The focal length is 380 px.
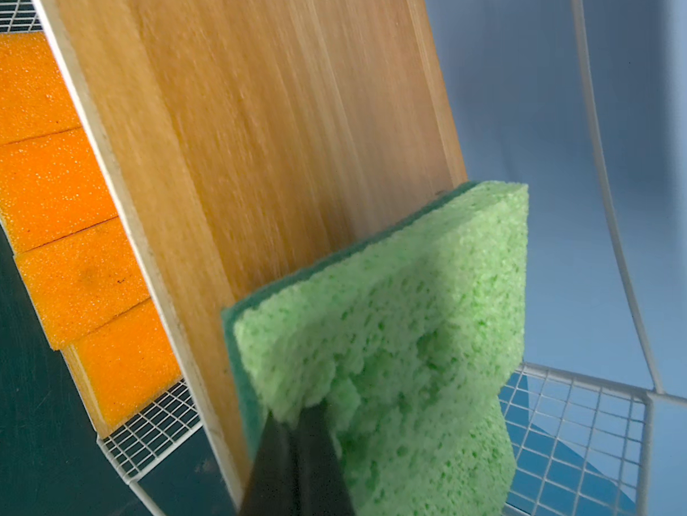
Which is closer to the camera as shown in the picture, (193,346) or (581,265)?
(193,346)

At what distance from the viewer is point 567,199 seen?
1.211ft

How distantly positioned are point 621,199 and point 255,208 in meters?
0.34

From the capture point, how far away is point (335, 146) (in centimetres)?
14.9

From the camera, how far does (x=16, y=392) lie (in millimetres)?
265

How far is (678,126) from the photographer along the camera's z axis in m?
0.30

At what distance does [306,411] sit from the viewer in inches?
3.43

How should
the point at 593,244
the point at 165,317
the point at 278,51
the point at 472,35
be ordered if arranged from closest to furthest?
the point at 165,317
the point at 278,51
the point at 472,35
the point at 593,244

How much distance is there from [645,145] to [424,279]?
30.8 centimetres

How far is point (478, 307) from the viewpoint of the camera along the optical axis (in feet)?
0.42

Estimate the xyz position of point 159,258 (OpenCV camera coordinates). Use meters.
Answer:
(-0.050, 0.000, 0.098)

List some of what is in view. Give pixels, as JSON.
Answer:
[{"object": "light green sponge", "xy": [387, 326]}]

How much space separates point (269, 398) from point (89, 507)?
34.2cm

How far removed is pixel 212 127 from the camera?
0.11 m

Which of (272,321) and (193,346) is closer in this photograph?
(272,321)

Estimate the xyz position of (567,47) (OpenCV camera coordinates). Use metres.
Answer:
(0.173, -0.156, 0.309)

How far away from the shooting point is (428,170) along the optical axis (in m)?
0.20

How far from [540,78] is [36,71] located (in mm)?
393
